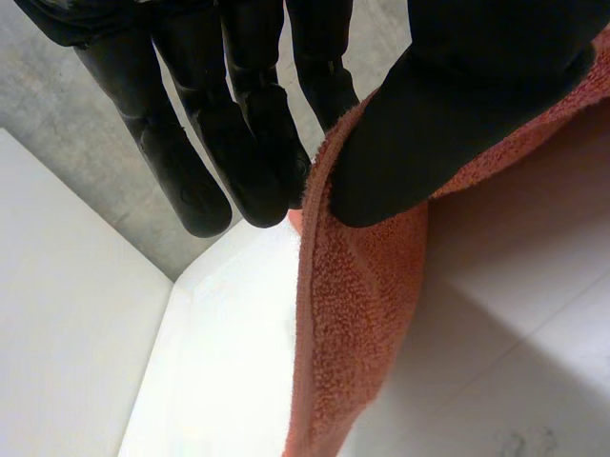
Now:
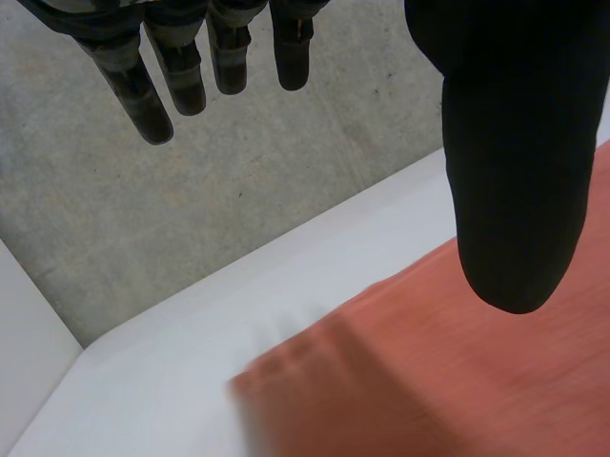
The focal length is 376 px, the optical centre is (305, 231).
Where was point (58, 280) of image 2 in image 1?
[134, 223]
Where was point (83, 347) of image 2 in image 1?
[173, 280]
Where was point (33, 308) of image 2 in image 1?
[122, 251]
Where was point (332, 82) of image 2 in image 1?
out of view
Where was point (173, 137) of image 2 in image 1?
hidden
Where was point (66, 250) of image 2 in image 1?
[134, 194]
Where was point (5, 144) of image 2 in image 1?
[50, 98]
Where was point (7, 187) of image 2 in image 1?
[64, 141]
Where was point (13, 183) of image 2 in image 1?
[69, 136]
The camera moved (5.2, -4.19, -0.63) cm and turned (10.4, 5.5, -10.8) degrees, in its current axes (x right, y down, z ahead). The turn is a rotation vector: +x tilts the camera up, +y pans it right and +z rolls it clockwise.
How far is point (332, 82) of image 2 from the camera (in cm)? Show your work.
In image 1: out of view, so can't triangulate
Depth by eye ≈ 66.5 cm
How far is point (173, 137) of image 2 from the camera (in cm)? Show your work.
In image 1: hidden, so can't triangulate
Depth by eye ≈ 61.7 cm
